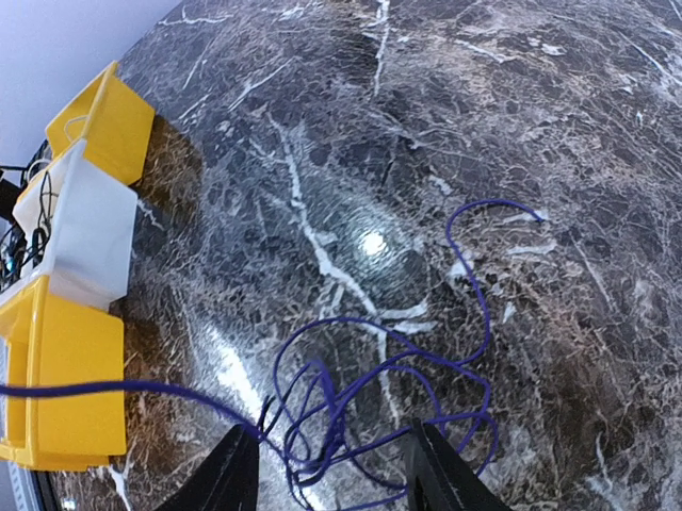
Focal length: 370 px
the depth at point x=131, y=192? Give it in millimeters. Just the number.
291
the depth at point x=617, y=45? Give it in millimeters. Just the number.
163
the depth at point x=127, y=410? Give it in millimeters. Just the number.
216
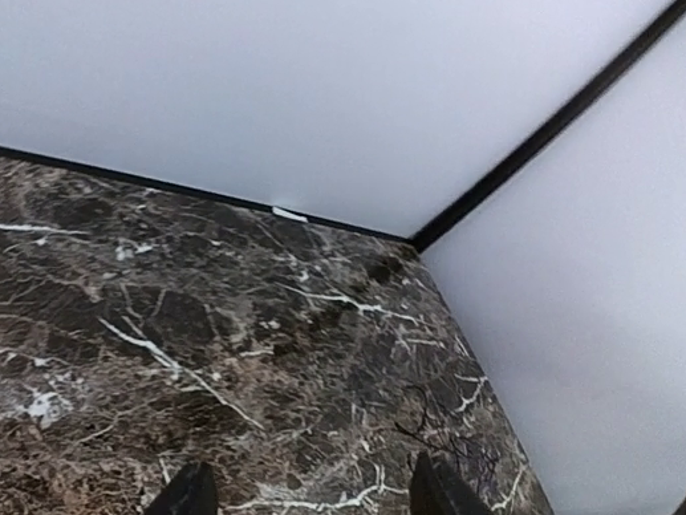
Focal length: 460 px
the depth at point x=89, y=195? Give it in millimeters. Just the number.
395
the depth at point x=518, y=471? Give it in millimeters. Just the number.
649
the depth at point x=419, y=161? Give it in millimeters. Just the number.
729
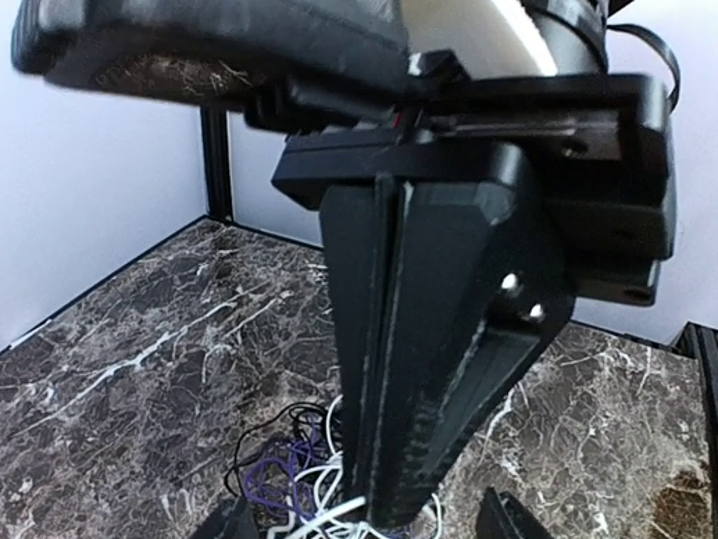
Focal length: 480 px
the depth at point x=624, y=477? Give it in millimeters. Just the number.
338
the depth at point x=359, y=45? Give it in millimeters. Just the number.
53
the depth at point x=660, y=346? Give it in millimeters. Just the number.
537
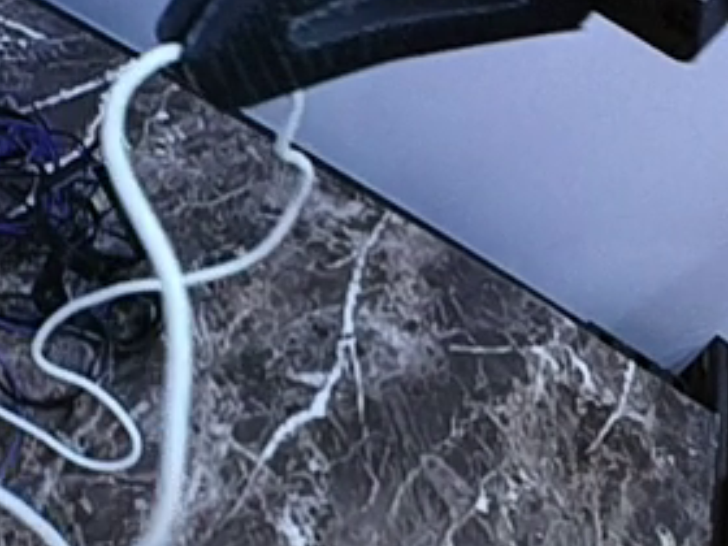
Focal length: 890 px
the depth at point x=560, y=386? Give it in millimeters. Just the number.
465
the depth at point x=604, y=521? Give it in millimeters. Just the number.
408
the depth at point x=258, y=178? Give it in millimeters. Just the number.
478
